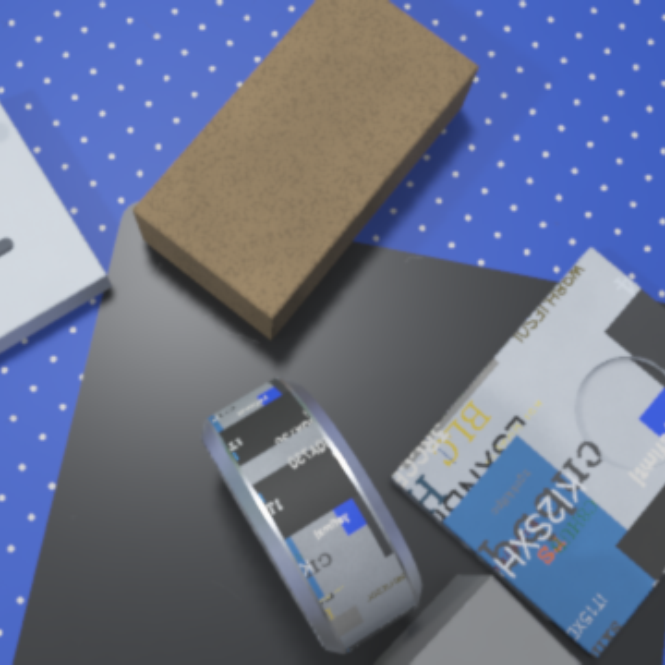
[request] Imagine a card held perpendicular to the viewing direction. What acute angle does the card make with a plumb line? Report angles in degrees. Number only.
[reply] 77
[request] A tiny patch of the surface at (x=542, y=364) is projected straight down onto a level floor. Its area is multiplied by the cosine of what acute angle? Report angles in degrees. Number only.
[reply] 0
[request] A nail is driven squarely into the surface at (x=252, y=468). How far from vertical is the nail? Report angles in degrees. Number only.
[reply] 25
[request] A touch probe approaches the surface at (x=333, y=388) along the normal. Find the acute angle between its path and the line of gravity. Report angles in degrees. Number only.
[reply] 0
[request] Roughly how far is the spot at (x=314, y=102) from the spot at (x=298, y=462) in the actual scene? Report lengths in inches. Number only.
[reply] 6
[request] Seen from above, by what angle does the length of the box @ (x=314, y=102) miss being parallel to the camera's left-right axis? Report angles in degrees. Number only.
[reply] 52
